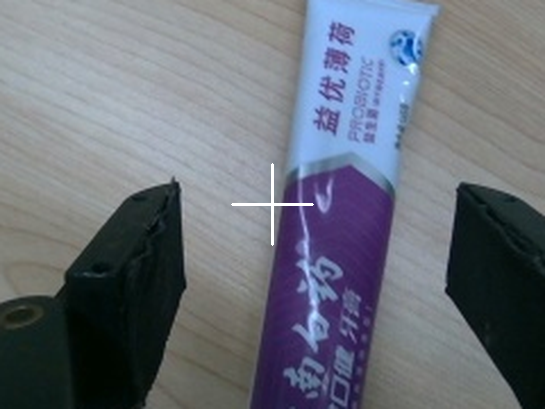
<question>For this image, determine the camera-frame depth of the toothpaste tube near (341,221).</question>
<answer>around 148mm</answer>
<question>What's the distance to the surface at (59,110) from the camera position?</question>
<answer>around 166mm</answer>
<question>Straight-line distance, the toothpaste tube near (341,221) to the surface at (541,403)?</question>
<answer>around 81mm</answer>
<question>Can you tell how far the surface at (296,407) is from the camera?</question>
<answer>around 140mm</answer>
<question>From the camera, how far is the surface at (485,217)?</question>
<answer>around 87mm</answer>
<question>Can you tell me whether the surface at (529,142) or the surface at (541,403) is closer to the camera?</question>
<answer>the surface at (541,403)</answer>
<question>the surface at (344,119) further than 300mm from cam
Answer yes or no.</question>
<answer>no</answer>
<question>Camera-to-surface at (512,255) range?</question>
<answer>around 79mm</answer>
